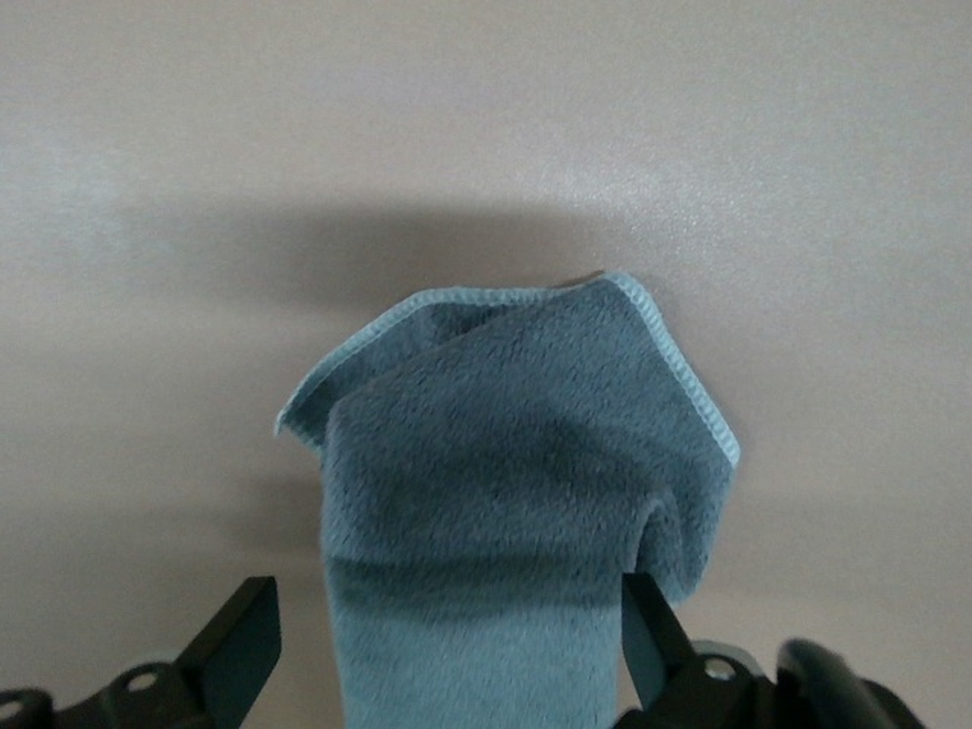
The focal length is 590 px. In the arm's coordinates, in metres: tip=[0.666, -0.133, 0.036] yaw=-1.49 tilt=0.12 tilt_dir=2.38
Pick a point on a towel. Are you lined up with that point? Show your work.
Towel: at (508, 503)
Going straight down, the gripper lands at: (453, 572)
Error right in the image ≈ 0.016 m
Error up in the image ≈ 0.019 m
Image right, in the arm's axes = (cos(yaw), sin(yaw)) = (cos(-1.49), sin(-1.49)) = (0.081, -0.997)
Image up, in the arm's axes = (-sin(yaw), cos(yaw)) = (0.997, 0.081)
Move = error right × image right + error up × image up = 0.016 × (0.081, -0.997) + 0.019 × (0.997, 0.081) = (0.020, -0.014) m
Goal = tip + move = (0.666, -0.133) + (0.020, -0.014) = (0.686, -0.147) m
Distance to move = √(0.020² + (-0.014)²) = 0.024 m
Lined up (within 0.02 m)? 0.024 ≥ 0.02, so no
